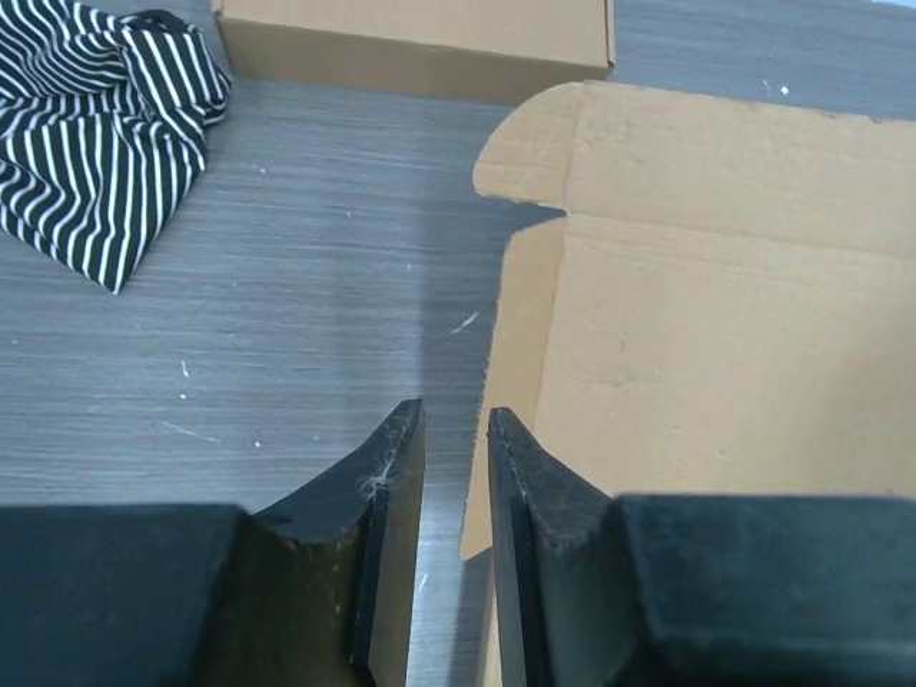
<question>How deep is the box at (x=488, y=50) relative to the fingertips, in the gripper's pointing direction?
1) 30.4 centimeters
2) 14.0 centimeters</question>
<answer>1</answer>
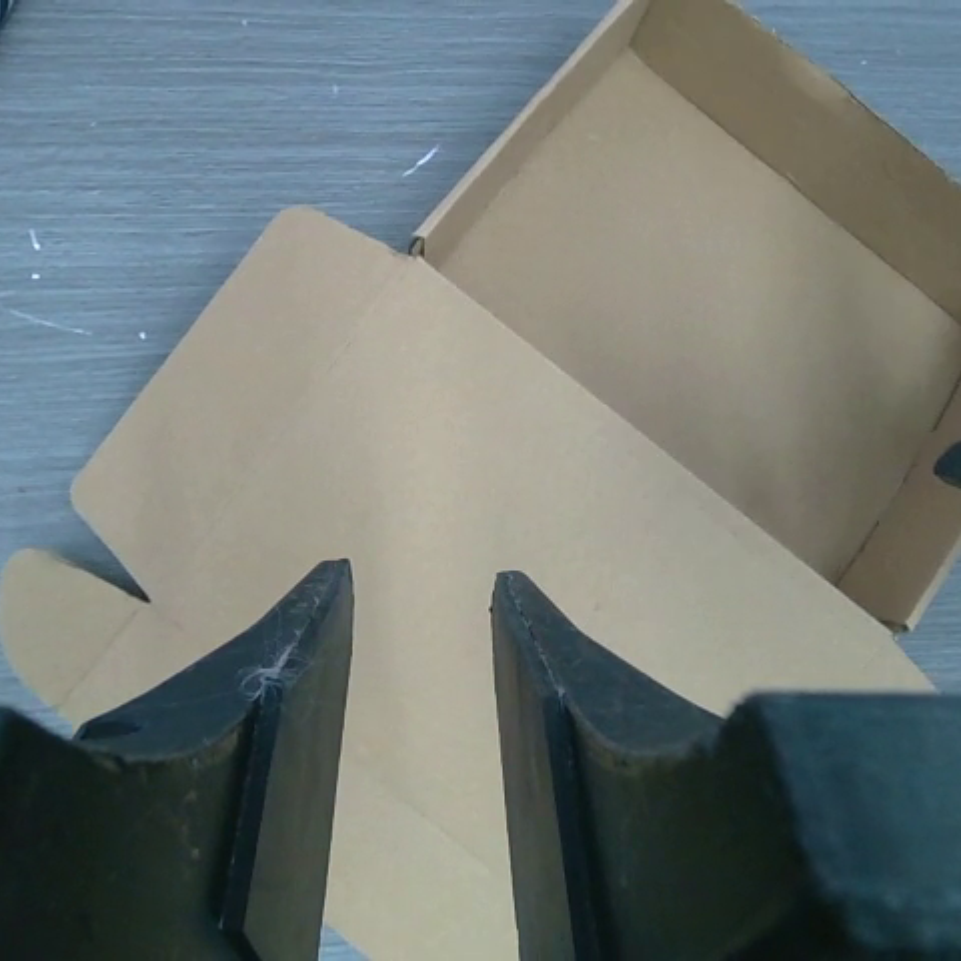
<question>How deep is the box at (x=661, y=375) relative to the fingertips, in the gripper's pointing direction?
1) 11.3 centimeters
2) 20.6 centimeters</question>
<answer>2</answer>
